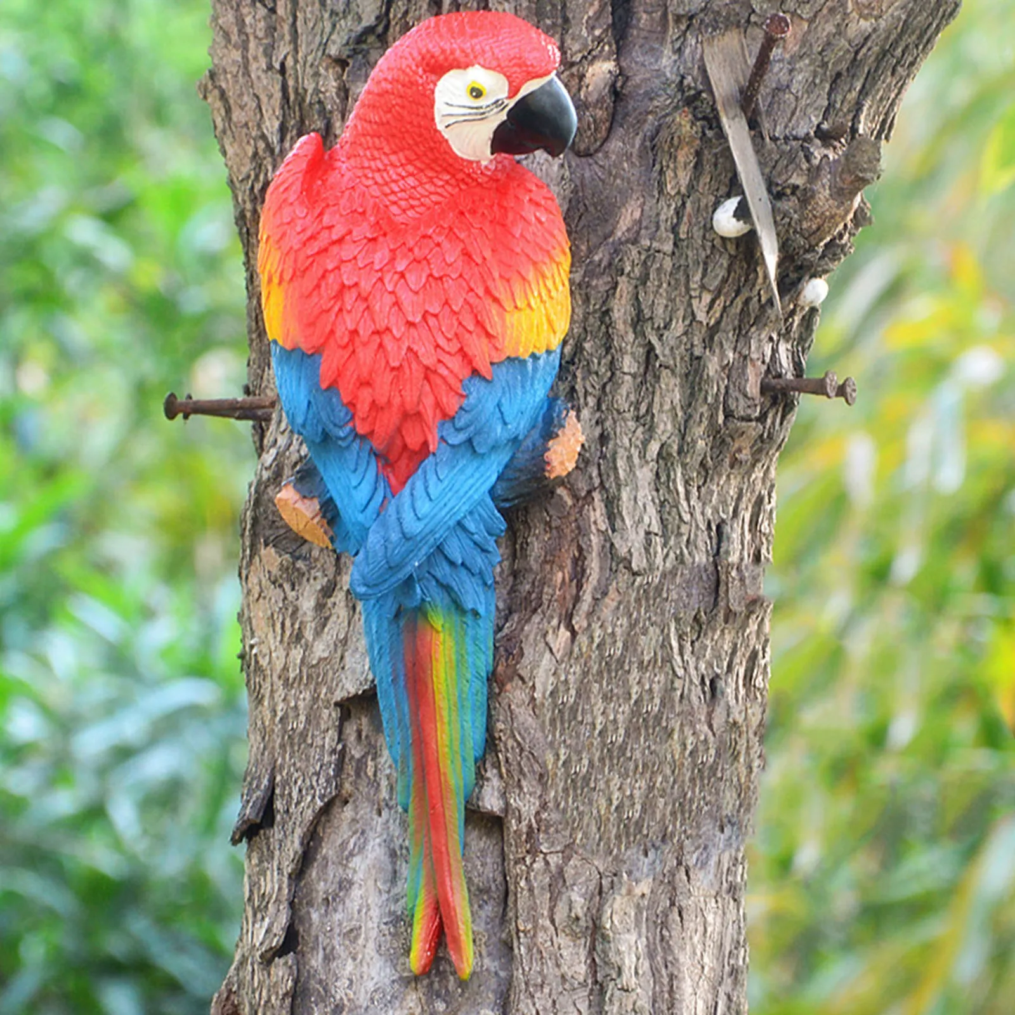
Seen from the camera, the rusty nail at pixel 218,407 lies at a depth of 23.4in.
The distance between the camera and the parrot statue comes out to 20.5in.
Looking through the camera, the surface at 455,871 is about 20.8in away.
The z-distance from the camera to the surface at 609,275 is 21.7in.
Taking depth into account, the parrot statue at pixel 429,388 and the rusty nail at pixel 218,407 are 4.1in apart.
